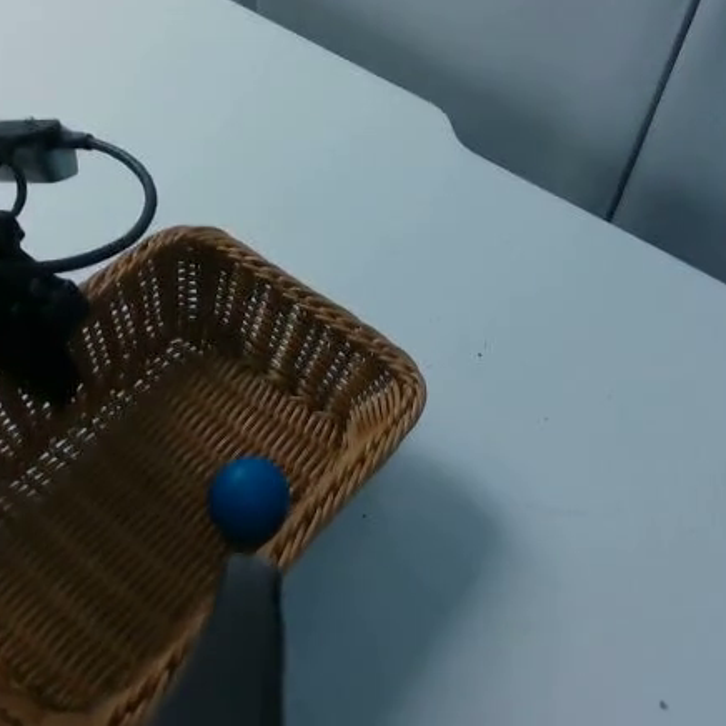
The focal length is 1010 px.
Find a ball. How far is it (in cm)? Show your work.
Location: (247, 497)
Endpoints: (218, 530), (280, 468)
Apparent size = sqrt((280 - 218)^2 + (530 - 468)^2) = 88 px
True size ≈ 4.8 cm
Depth = focal length * true size / apparent size = 1010 * 4.8 / 88 = 55.1 cm
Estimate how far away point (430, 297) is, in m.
0.687
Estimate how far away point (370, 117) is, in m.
0.818
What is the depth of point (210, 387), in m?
0.623
